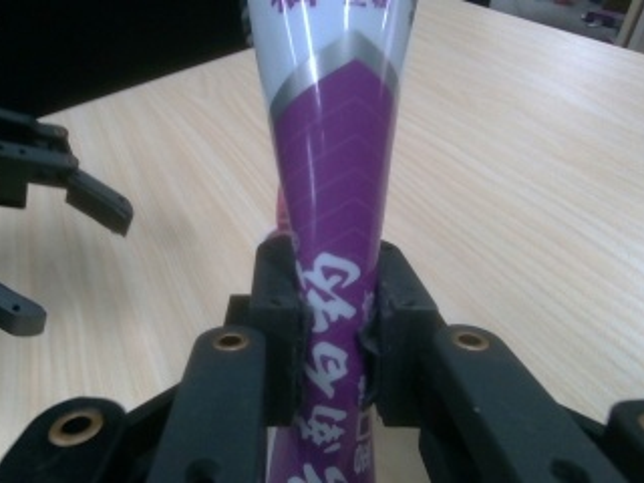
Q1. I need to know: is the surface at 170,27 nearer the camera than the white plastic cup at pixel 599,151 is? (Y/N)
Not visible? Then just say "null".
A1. null

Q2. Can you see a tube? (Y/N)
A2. Y

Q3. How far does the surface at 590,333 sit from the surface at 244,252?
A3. about 19.2 cm

